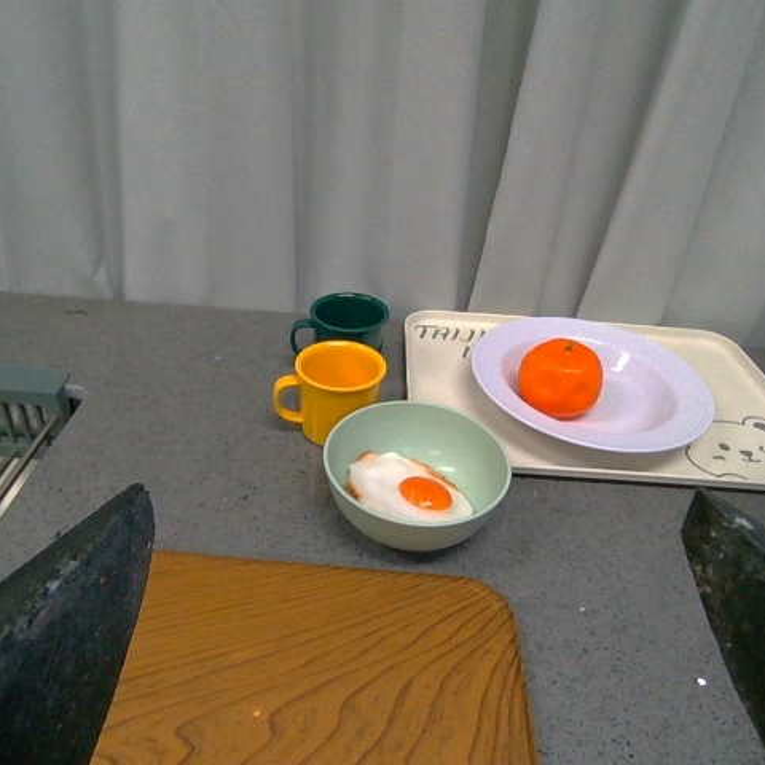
To reach the wooden board seen at x=262, y=662, which way would the plate seen at x=654, y=407 need to slide across the image, right or left?
left
What is the depth of the orange seen at x=563, y=370 relative to the wooden board seen at x=262, y=662, as seen from the camera: farther or closer?
farther
If the fingers spread to 1 inch, is the orange seen at x=563, y=370 narrow enough for them?
no
Using the plate seen at x=654, y=407 as the baseline, is the wooden board seen at x=262, y=662 farther from the camera or closer to it?
closer
Left or right: which way does the wooden board seen at x=262, y=662 travel to reach the orange seen at x=563, y=370 in this shot?
right
